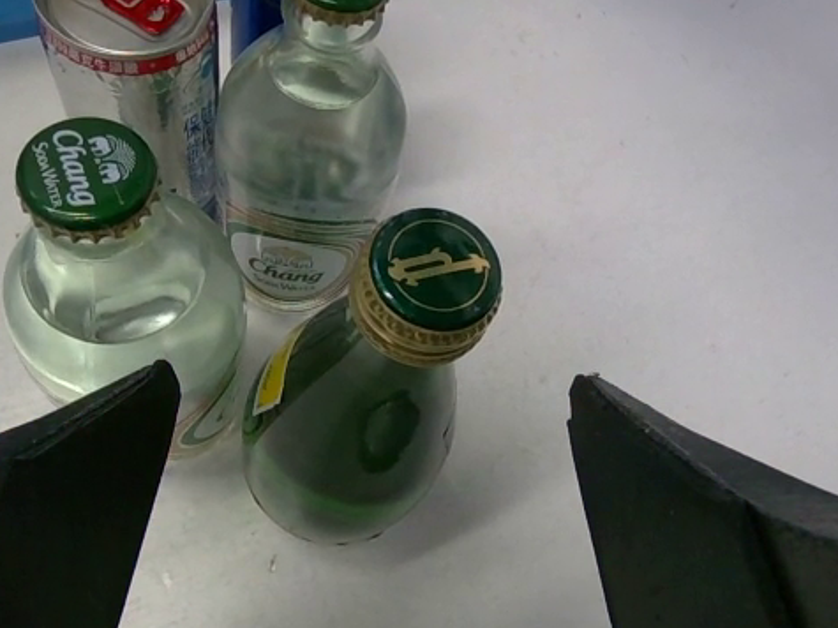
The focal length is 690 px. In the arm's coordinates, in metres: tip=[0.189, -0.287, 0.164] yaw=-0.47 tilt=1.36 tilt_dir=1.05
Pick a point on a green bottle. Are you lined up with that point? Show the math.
Green bottle: pixel (367, 408)
Where the gripper would land if it went straight down: (370, 386)
Gap right in the image ≈ 0.004 m
Gap up in the image ≈ 0.002 m
Image right, in the arm's axes = (cos(yaw), sin(yaw)) = (cos(-0.47), sin(-0.47)) = (0.892, -0.453)
Image up, in the arm's axes = (-sin(yaw), cos(yaw)) = (0.453, 0.892)
Move = gap right * image right + gap up * image up = 0.004 * (0.892, -0.453) + 0.002 * (0.453, 0.892) = (0.004, 0.000) m
Target = tip + move = (0.189, -0.287) + (0.004, 0.000) = (0.193, -0.287) m
Distance to move = sqrt(0.004^2 + 0.000^2) = 0.004 m
Lined up (within 0.02 m)? 0.004 < 0.02, so yes
